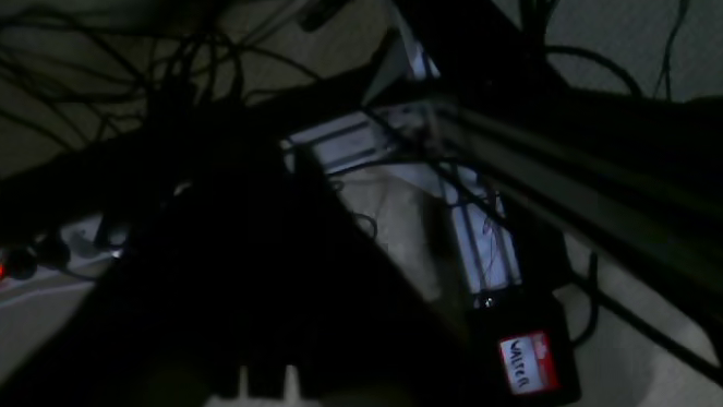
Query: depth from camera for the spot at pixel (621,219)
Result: around 26.0cm
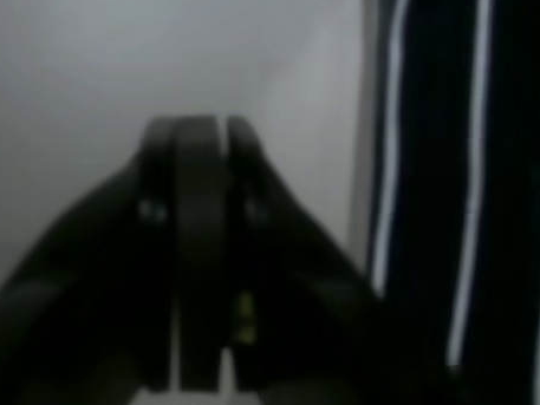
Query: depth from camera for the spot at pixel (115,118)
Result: around 19.2cm
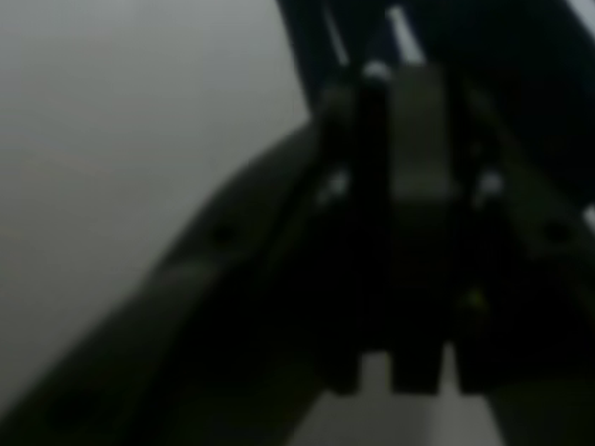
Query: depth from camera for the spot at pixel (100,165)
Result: around 22.8cm
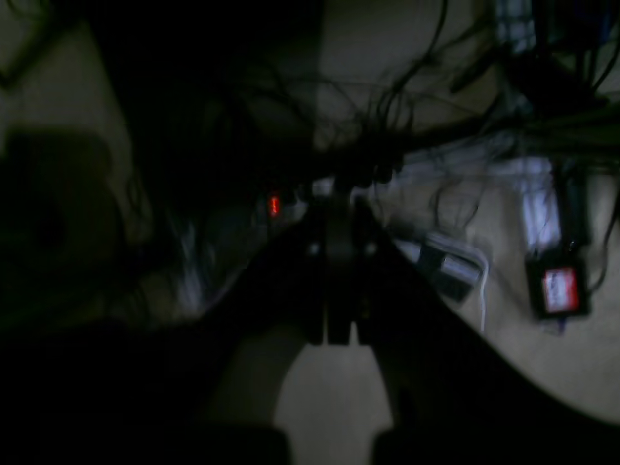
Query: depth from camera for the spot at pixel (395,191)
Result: around 78.8cm
